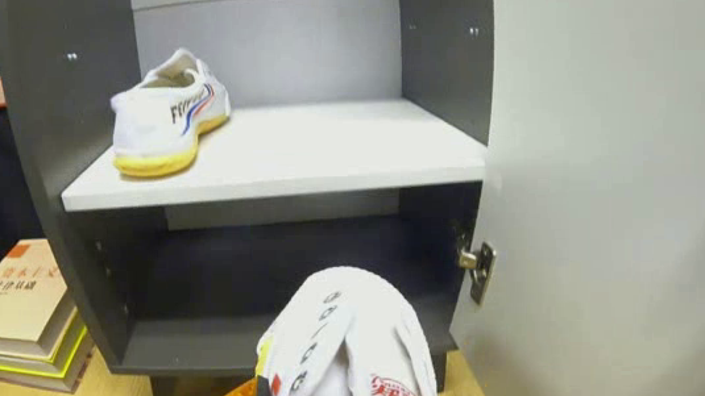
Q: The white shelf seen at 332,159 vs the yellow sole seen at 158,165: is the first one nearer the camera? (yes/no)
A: No.
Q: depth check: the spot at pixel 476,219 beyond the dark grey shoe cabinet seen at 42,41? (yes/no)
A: Yes.
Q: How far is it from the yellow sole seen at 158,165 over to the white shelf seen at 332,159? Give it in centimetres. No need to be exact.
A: Around 13 centimetres.
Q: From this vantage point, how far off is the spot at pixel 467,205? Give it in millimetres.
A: Around 370 millimetres.
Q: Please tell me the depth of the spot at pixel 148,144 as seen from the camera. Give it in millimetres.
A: Around 271 millimetres.
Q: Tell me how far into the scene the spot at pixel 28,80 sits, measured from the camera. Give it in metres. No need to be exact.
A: Around 0.22 metres.
